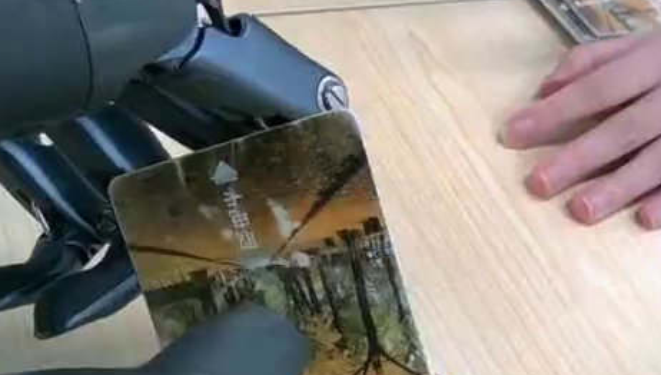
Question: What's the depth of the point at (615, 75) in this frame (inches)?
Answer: 11.5 in

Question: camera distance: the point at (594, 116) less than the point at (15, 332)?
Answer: no

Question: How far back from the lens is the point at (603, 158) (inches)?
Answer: 11.3 in

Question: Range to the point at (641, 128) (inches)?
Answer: 11.2 in

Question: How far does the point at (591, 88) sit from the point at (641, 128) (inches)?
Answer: 1.1 in

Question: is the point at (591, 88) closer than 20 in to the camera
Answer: yes

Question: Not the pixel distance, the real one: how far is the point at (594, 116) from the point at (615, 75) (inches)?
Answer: 0.8 in

